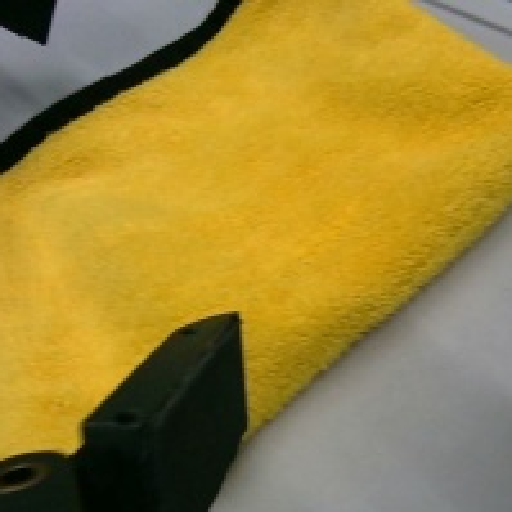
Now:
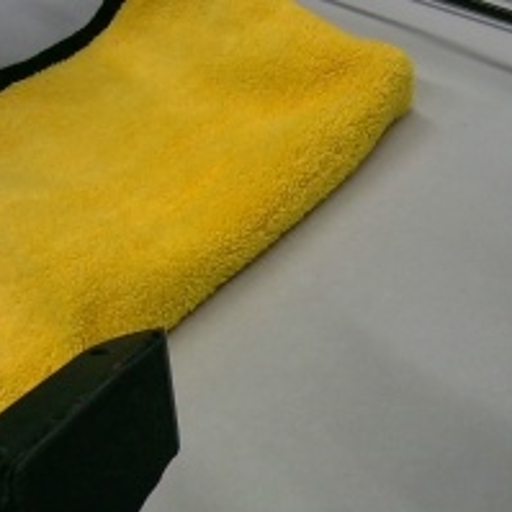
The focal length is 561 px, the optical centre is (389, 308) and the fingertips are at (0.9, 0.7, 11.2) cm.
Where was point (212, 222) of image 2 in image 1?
[353, 274]
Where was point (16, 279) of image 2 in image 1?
[137, 326]
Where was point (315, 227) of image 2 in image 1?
[455, 279]
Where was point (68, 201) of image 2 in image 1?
[187, 235]
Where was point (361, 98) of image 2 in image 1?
out of view
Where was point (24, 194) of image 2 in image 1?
[137, 222]
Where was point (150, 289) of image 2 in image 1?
[286, 350]
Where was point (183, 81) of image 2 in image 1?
[306, 99]
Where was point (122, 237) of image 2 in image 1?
[253, 286]
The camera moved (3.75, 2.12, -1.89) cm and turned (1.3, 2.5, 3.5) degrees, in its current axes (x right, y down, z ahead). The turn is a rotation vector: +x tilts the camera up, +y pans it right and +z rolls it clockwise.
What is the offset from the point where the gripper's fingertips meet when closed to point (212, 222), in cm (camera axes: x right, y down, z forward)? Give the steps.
In image 1: (353, 274)
Lens distortion: small
With the camera's turn undone = (353, 274) rotated by (-1.3, -2.5, -3.5) degrees = (327, 290)
Parallax in x = 327 - 212 = 115 px
Pixels from centre = 327 - 389 = -62 px
Depth = (focal length * move right - pixels from centre * move ahead) / parallax = (561 * 3.75 - (-62) * (-1.89)) / 115 = (2103.75 - 117.18) / 115 = 1986.57 / 115 = 17.3 cm
Right of the camera = (x - centre x) * depth / focal length = (212 - 389) * 17.3 / 561 = -5.5 cm
Down from the camera = (y - centre y) * depth / focal length = (222 - 308) * 17.3 / 561 = -2.7 cm
From the fingertips = (right, down, depth) - fingertips = (-5.5, -2.7, 17.3) - (0.9, 0.7, 11.2) = (-6.4, -3.4, 6.1) cm
Between the fingers? no
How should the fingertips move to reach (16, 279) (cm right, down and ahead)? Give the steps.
In image 1: (137, 326)
Lens distortion: small
With the camera's turn undone = (137, 326) rotated by (-1.3, -2.5, -3.5) degrees = (109, 356)
Parallax in x = 109 - 16 = 93 px
Pixels from centre = 109 - 389 = -280 px
Depth = (focal length * move right - pixels from centre * move ahead) / parallax = (561 * 3.75 - (-280) * (-1.89)) / 93 = (2103.75 - 529.2) / 93 = 1574.55 / 93 = 16.9 cm
Right of the camera ~ -11.4 cm
Down from the camera ~ -0.9 cm
From the fingertips = (right, down, depth) - fingertips = (-11.4, -0.9, 16.9) - (0.9, 0.7, 11.2) = (-12.3, -1.6, 5.7) cm
Between the fingers? no
